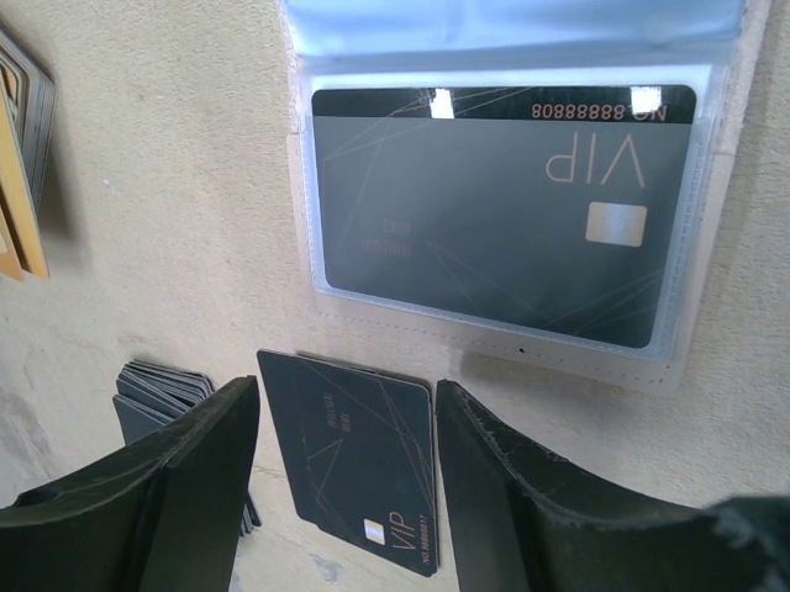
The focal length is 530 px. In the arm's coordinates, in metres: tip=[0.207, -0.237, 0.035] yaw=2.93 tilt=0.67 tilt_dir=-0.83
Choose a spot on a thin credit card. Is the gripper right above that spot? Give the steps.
Thin credit card: at (501, 190)
Where the gripper would land: (390, 347)
Gap right in the picture ≈ 0.033 m
Gap up in the picture ≈ 0.058 m
Picture right, in the arm's axes = (cos(yaw), sin(yaw)) = (cos(2.93), sin(2.93)) = (-0.978, 0.210)
Picture up, in the arm's axes = (-sin(yaw), cos(yaw)) = (-0.210, -0.978)
Move = gap right * picture right + gap up * picture up = 0.033 * (-0.978, 0.210) + 0.058 * (-0.210, -0.978) = (-0.044, -0.050) m
New position = tip + move = (0.207, -0.237) + (-0.044, -0.050) = (0.163, -0.287) m
Distance to move = sqrt((-0.044)^2 + (-0.050)^2) = 0.067 m
Lined up (within 0.02 m)? 0.067 >= 0.02, so no
